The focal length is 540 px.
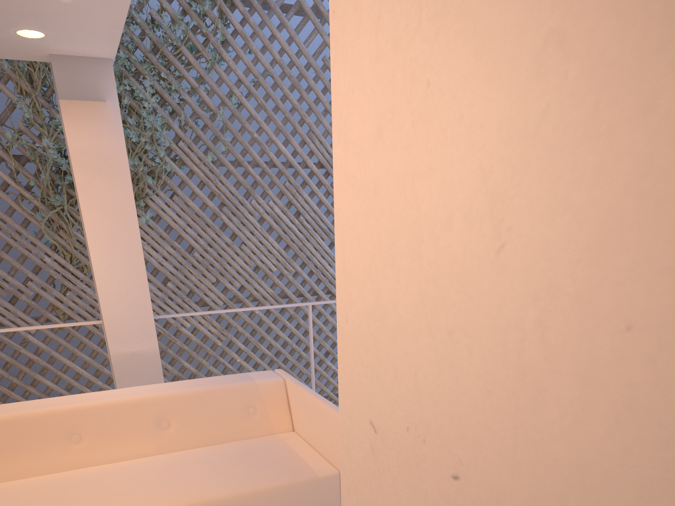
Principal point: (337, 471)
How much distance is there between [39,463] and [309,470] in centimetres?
68

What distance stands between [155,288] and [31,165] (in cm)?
165

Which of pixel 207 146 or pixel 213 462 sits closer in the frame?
pixel 213 462

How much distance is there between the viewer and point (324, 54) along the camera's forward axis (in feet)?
14.1

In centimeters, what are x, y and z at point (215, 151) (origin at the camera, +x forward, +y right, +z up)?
(307, -69, 181)

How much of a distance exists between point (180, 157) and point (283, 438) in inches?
91.1

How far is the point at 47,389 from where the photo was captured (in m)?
3.11

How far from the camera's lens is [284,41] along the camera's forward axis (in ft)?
10.0

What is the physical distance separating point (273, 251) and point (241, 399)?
2.25 metres

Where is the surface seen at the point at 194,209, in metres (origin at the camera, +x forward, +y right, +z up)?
(3.12, -0.82, 1.51)

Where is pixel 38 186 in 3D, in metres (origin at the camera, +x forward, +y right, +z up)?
(2.72, -1.50, 1.43)

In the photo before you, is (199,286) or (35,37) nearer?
(35,37)

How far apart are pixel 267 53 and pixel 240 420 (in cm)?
400

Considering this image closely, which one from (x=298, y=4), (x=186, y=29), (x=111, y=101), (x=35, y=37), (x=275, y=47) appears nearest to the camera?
(x=35, y=37)

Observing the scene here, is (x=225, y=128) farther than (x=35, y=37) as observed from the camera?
Yes

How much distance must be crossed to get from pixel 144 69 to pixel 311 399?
248 cm

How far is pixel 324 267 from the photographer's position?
368 cm

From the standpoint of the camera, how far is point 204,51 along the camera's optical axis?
2871mm

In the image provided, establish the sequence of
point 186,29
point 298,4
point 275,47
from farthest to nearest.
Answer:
1. point 275,47
2. point 298,4
3. point 186,29

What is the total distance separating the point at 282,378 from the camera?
159 cm

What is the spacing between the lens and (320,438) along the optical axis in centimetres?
141

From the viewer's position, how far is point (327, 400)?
137 centimetres

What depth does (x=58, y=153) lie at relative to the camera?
2.76m
